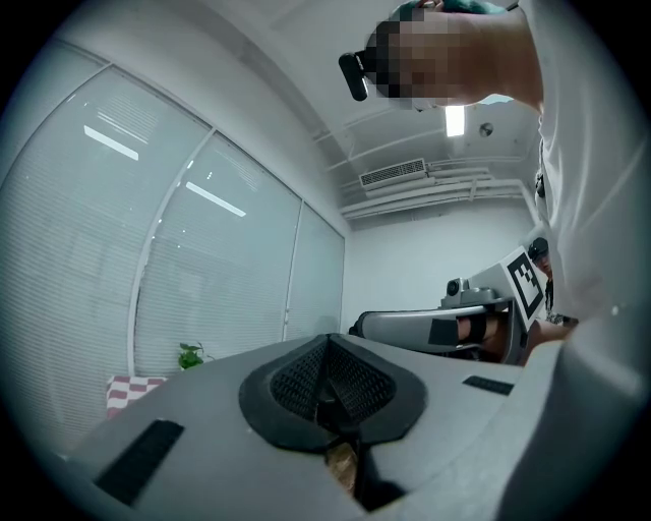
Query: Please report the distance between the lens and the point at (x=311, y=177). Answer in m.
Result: About 1.8 m from the camera.
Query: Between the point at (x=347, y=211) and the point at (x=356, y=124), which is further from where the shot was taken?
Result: The point at (x=347, y=211) is the more distant one.
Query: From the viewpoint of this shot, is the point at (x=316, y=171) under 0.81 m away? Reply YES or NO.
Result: NO
